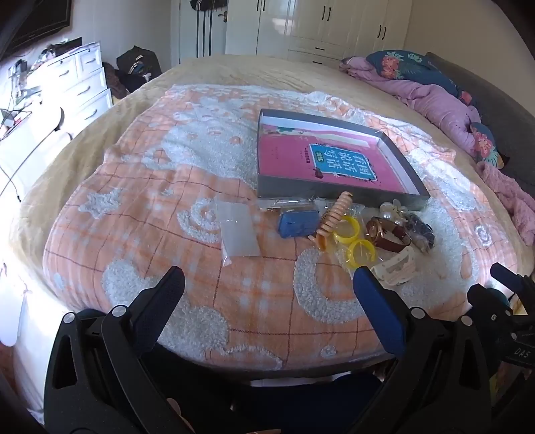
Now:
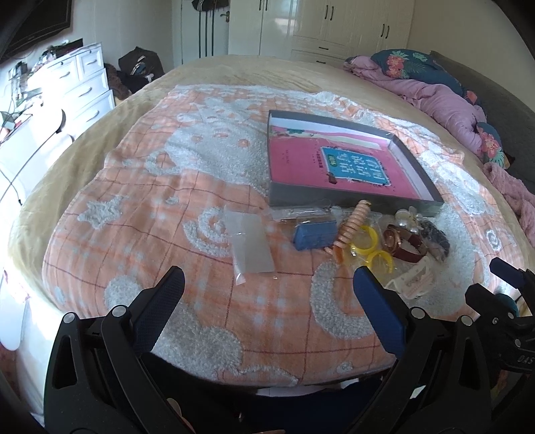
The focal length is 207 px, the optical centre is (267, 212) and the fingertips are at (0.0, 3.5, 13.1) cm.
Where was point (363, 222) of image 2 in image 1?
[345, 212]
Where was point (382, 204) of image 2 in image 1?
[366, 197]
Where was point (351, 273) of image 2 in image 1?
[334, 260]
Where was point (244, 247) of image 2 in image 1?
[232, 233]
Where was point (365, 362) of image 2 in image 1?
[348, 347]
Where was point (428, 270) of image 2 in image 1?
[410, 259]
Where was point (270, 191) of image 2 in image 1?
[258, 184]
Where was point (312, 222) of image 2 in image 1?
[295, 211]
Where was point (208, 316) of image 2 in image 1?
[197, 296]
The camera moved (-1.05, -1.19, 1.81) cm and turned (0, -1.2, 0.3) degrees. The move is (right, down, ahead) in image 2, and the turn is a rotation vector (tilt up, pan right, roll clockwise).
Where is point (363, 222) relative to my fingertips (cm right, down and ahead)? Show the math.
Same point in image 1: (345, 212)
Lens distortion: too large to triangulate
Depth ≈ 21.8 cm
Right of the camera ≈ 11.0 cm
Down from the camera ≈ 1.1 cm
Offset = (right, down, depth) - fingertips = (11.0, 1.1, 21.8) - (0.0, 3.5, 13.1) = (11.0, -2.4, 8.7) cm
Between the fingers? no
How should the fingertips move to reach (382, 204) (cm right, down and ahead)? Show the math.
Same point in image 1: (366, 197)
Lens distortion: too large to triangulate
Depth ≈ 25.6 cm
Right of the camera ≈ 16.1 cm
Down from the camera ≈ -1.2 cm
Offset = (right, down, depth) - fingertips = (16.1, -1.2, 25.6) - (0.0, 3.5, 13.1) = (16.1, -4.7, 12.5) cm
Between the fingers? no
